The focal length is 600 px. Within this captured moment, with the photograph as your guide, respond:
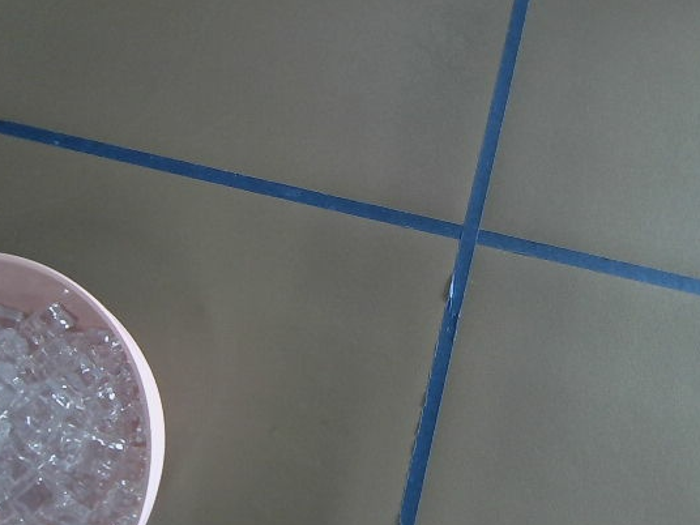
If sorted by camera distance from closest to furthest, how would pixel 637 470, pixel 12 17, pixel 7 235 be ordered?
pixel 637 470, pixel 7 235, pixel 12 17

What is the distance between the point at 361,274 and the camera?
1.294ft

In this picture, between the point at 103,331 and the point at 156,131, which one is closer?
the point at 103,331

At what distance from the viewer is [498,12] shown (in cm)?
42.6

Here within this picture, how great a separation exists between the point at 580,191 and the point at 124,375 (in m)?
0.308

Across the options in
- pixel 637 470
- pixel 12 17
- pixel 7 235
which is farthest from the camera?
pixel 12 17

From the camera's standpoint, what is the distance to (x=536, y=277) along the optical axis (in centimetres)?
39.0

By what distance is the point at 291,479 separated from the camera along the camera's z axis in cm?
37.2

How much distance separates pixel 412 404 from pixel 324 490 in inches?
2.94

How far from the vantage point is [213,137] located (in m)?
0.416

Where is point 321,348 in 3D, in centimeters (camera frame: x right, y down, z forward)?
(-1.8, 5.5, 38.6)

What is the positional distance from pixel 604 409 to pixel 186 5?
1.297 feet

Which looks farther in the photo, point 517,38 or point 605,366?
point 517,38

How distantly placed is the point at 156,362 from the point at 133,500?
0.088 meters

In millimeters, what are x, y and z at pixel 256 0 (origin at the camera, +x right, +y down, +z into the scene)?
(-67, -189, 434)

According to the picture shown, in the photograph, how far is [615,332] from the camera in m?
0.382

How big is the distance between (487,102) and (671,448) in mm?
251

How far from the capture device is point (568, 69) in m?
0.416

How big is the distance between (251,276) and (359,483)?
0.147 metres

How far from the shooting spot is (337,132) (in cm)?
41.3

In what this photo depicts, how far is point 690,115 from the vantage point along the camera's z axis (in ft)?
1.333

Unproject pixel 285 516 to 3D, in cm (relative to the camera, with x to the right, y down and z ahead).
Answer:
(-3.9, 15.4, 36.9)

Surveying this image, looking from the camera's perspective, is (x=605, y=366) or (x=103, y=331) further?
(x=605, y=366)
